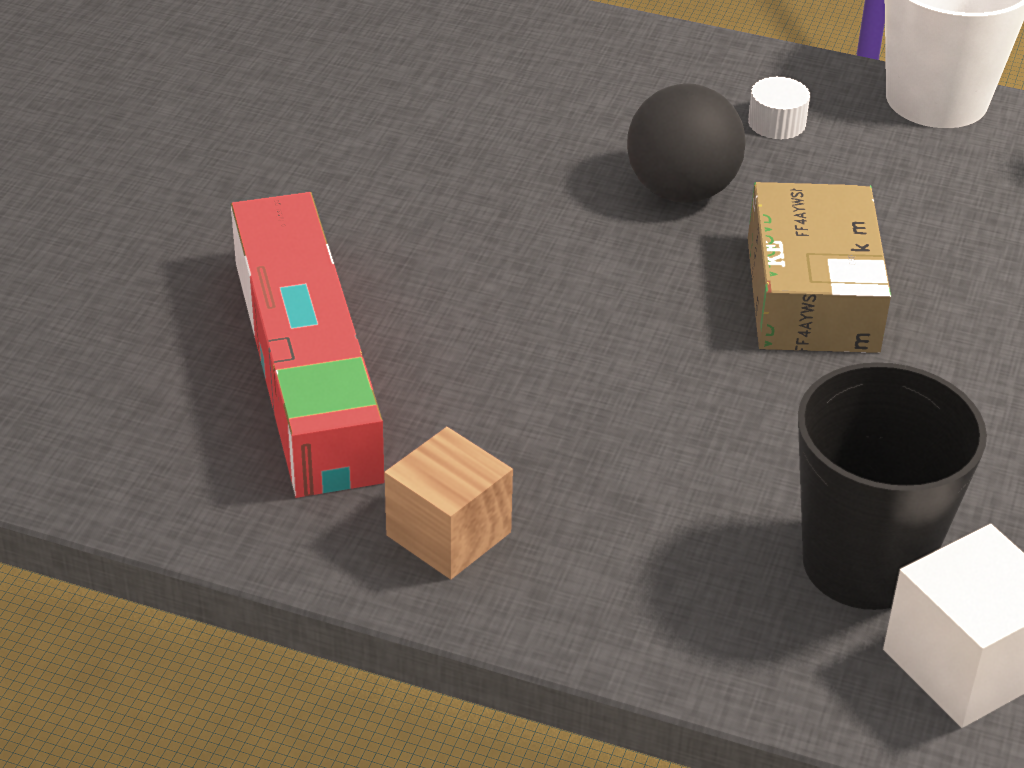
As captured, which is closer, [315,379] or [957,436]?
[957,436]

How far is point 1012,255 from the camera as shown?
1.144 metres

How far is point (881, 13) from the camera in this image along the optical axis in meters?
2.468

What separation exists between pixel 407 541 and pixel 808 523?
7.33 inches

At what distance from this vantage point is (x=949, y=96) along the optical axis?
3.986 feet

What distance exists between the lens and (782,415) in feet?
3.419

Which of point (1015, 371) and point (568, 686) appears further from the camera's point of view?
point (1015, 371)

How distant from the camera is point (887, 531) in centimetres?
89.9

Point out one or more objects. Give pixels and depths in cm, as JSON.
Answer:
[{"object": "cube", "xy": [448, 502], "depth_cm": 93.2}, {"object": "box", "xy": [817, 268], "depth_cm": 106.8}]

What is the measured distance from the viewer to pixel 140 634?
196.0 cm

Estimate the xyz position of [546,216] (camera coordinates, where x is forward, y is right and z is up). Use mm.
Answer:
(1162, 19, 95)

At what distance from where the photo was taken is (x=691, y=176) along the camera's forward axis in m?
1.134

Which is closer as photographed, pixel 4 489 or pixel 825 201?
pixel 4 489

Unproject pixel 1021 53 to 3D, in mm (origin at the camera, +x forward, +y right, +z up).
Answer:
(2750, 681, 442)

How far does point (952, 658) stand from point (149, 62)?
649mm

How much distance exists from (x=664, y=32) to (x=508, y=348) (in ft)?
1.065

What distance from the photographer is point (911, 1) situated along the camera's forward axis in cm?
117.8

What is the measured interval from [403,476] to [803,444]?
183 millimetres
